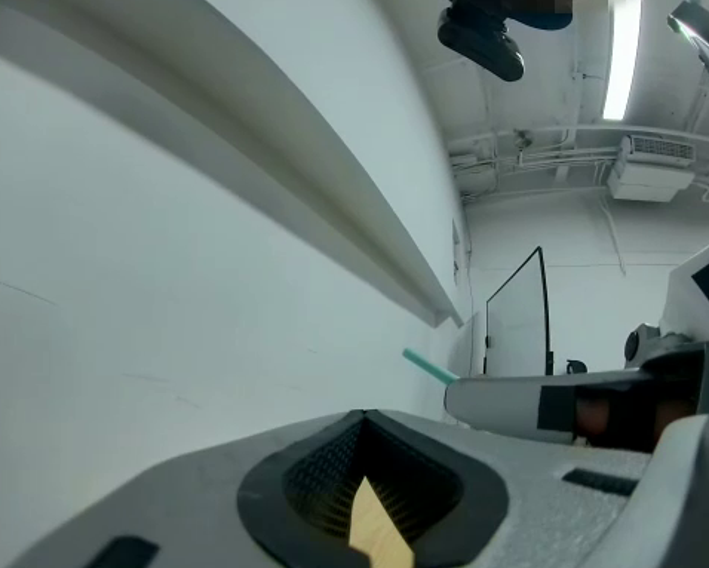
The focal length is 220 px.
If I'm looking through this camera, how far away is the point at column 432, row 113 in cm? Tell me briefly.
Roughly 160 centimetres.
If I'm looking through this camera, how far away is the point at column 352, row 126 in cm? Tell me briefly.
Roughly 48 centimetres.
If I'm looking through this camera, how far away is the point at column 264, row 180 in cm? Tell me briefly.
Roughly 47 centimetres.
If I'm looking through this camera, how far away is the point at column 238, row 371 in cm? Tell me briefly.
Roughly 39 centimetres.
If I'm looking through this camera, how far away is the point at column 212, row 169 in cm? Tell me briefly.
Roughly 37 centimetres.
If I'm looking through this camera, how far away is the point at column 408, row 399 in cm? Tell me briefly.
Roughly 121 centimetres.
Tell me how far it is between the point at column 432, row 113 and the point at column 352, row 126. I need it in cm. Tell me briefly.
About 167 centimetres, straight-line.
camera to the point at column 289, row 387 distance pls
I need it in cm. Tell me briefly.
50 centimetres from the camera.
